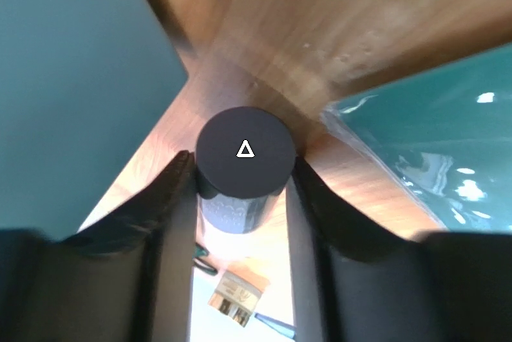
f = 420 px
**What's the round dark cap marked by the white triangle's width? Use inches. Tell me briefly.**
Somewhere near 1.2 inches.

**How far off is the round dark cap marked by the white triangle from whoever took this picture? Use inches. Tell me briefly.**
The depth is 5.0 inches.

